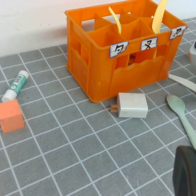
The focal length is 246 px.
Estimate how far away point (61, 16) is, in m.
0.59
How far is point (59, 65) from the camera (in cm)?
57.5
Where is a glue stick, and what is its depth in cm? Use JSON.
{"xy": [15, 85], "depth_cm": 48.6}
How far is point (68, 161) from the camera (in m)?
0.40
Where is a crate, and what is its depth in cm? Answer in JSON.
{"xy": [122, 53], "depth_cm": 44.3}
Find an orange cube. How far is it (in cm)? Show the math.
Pixel: (9, 116)
Edges: (6, 101), (14, 130)
Span in pixels = sqrt((14 - 6)**2 + (130 - 101)**2) = 30 px
Actual span ~ 5.1 cm
Distance from the camera = focal length * actual span / span in pixels = 246 * 5.1 / 30 = 41.8 cm
